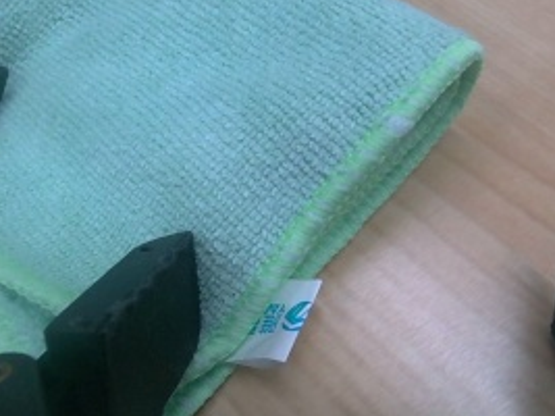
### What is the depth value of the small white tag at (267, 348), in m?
Maybe 0.088m.

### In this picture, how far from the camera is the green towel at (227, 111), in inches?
That's 3.7in.

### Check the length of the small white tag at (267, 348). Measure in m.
Best guess, 0.022m.

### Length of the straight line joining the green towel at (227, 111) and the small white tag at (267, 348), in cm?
Somewhere around 4.9cm.

